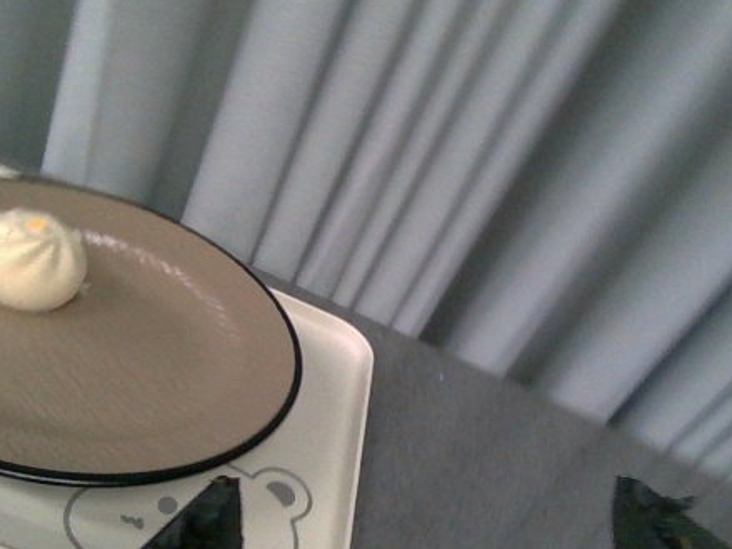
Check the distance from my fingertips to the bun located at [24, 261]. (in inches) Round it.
I estimate 11 inches.
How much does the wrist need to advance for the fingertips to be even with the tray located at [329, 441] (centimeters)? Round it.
That'd be 25 centimeters.
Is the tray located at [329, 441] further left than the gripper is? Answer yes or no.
yes
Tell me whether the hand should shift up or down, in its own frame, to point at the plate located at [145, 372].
Move down.
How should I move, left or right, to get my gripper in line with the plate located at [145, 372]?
It's left for the plate located at [145, 372].
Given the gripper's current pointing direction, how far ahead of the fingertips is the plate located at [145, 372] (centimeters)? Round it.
I'd say 22 centimeters.
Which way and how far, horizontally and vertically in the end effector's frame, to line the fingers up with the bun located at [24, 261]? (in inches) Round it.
The alignment correction needed for the bun located at [24, 261] in the gripper's frame is 7 inches left and 2 inches down.
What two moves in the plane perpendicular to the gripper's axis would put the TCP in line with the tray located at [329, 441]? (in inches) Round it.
The gripper should go 1 inch to the left and 7 inches down.
